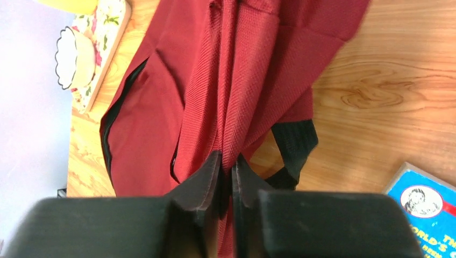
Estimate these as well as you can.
**Question:** Right or left: which way to slide the gripper toward the blue book?
**Answer:** right

**Question:** Which way is the strap from the gripper, left or right?
**Answer:** right

**Question:** How far would the fingers have to move in a straight line to touch the black zipper in inches? Digits only.
**Answer:** 14

**Question:** Is the bag at (233,56) within a radius of 5.9 in around the gripper fingertips? Yes or no?
**Answer:** Yes

